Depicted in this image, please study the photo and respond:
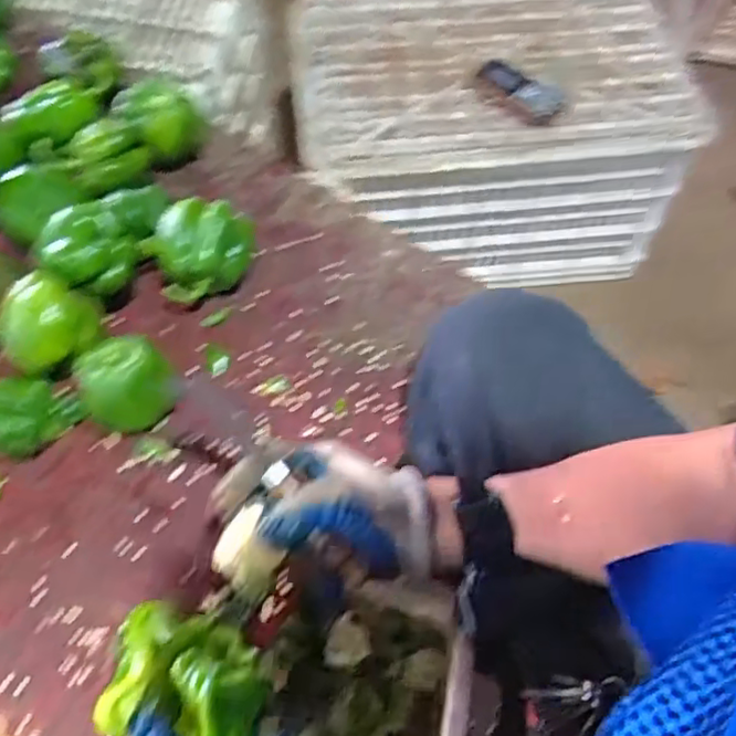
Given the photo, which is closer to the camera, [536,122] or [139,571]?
[139,571]

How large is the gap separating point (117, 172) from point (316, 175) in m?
0.23

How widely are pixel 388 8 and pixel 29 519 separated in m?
0.74

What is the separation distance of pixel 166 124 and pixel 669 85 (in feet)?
2.01

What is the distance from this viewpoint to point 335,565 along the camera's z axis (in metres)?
0.47

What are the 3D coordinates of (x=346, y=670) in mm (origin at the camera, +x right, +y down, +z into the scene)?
(-19, 265, 641)

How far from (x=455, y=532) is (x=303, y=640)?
25.5 centimetres

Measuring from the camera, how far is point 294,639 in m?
0.64

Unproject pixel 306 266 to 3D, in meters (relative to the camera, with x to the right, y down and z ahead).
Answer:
(-0.059, -0.098, 0.686)

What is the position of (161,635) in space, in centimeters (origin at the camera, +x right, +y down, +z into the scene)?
(-11.6, 15.0, 40.8)

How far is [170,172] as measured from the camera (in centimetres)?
70.1

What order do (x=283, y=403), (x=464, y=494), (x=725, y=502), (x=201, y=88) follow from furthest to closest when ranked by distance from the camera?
1. (x=201, y=88)
2. (x=283, y=403)
3. (x=464, y=494)
4. (x=725, y=502)

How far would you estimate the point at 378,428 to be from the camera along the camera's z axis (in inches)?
24.44

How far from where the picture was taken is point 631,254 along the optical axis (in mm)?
1021

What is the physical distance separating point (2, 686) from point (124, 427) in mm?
200

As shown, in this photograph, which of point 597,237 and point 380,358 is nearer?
point 380,358

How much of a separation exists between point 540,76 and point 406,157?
0.21 meters

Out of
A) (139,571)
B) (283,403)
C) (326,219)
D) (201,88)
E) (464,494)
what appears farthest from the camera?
(201,88)

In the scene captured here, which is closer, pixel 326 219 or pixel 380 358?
pixel 380 358

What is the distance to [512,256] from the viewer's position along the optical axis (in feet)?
3.28

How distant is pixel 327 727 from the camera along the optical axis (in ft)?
2.04

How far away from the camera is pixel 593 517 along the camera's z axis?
0.44 meters

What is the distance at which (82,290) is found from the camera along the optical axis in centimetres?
60.2
